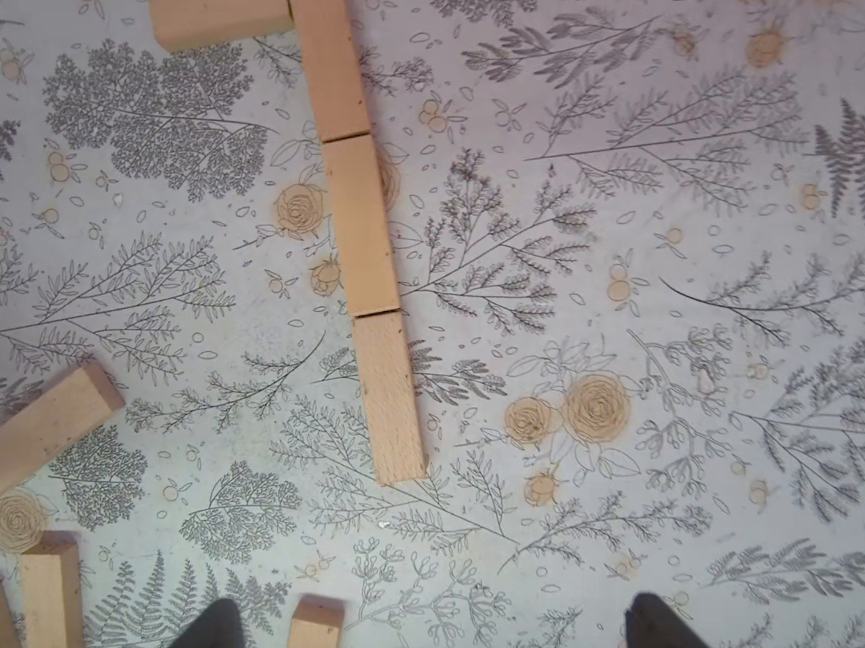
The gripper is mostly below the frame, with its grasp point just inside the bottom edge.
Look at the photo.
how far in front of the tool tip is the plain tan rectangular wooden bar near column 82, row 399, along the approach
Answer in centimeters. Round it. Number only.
18
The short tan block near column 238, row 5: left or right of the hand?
left
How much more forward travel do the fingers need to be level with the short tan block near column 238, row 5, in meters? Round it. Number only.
0.25
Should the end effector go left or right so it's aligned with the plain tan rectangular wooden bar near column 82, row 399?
left
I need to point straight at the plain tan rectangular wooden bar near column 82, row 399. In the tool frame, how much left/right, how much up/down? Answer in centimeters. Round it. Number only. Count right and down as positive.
(-21, 6)
